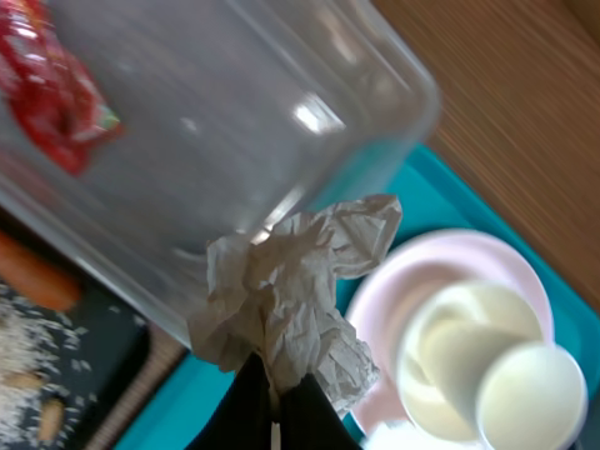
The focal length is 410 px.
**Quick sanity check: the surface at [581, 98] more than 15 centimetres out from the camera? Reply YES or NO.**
YES

